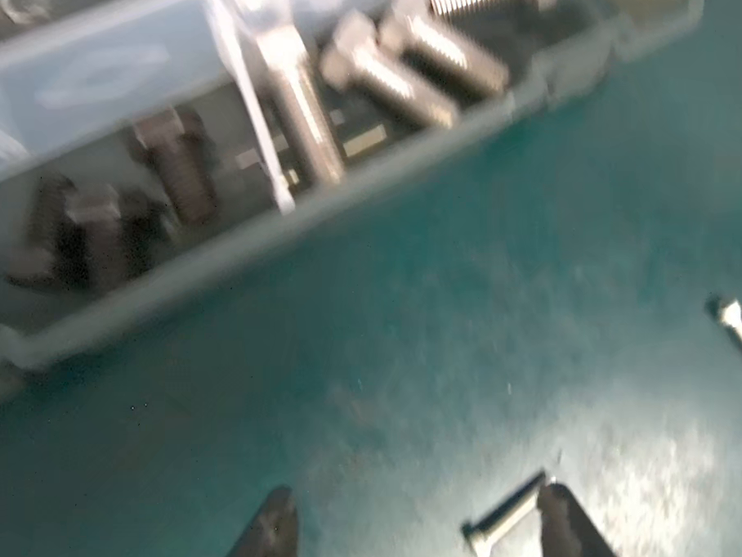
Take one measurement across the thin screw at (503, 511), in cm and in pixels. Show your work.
True size ~ 3.4 cm
Opposite edges: (469, 548), (543, 470)
Apparent size = sqrt((543 - 469)**2 + (548 - 470)**2) = 108 px
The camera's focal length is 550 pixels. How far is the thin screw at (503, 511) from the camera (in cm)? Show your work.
Depth = focal length * true size / apparent size = 550 * 3.4 / 108 = 17.3 cm
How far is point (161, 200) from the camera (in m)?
0.184
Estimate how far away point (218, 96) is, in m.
0.195
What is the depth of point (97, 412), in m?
0.171
